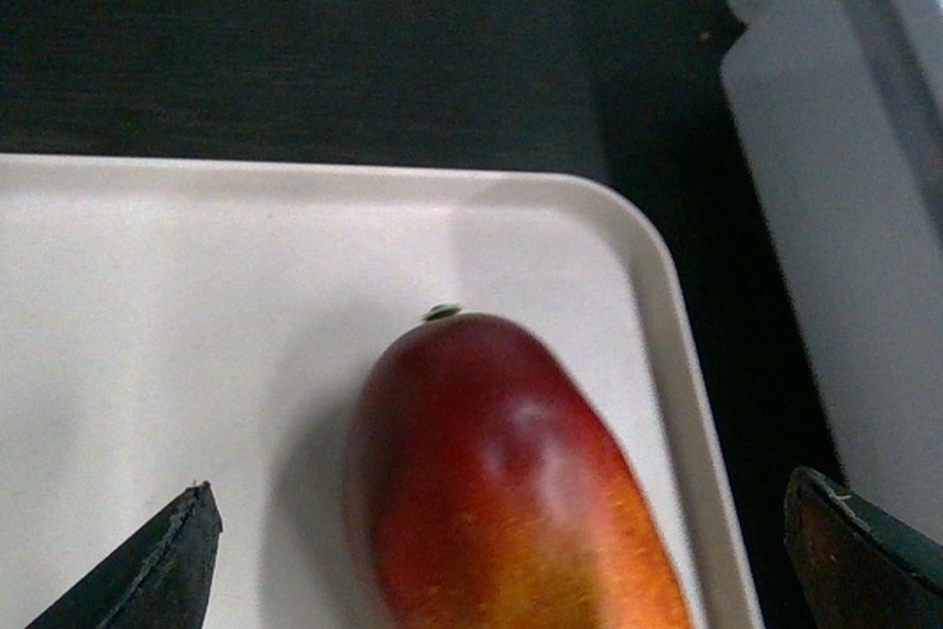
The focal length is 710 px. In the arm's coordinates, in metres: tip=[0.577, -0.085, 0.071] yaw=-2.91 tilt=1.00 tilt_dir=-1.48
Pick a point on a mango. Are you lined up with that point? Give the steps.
Mango: pixel (516, 531)
Where the gripper would land, going straight down: (453, 531)
Error right in the image ≈ 0.010 m
Error up in the image ≈ 0.000 m
Image right, in the arm's axes = (cos(yaw), sin(yaw)) = (cos(-2.91), sin(-2.91)) = (-0.973, -0.230)
Image up, in the arm's axes = (-sin(yaw), cos(yaw)) = (0.230, -0.973)
Move = error right × image right + error up × image up = 0.010 × (-0.973, -0.230) + 0.000 × (0.230, -0.973) = (-0.010, -0.002) m
New position = tip + move = (0.577, -0.085) + (-0.010, -0.002) = (0.567, -0.087) m
Distance to move = √((-0.010)² + (-0.002)²) = 0.010 m
Lined up (within 0.02 m)? 0.010 < 0.02, so yes
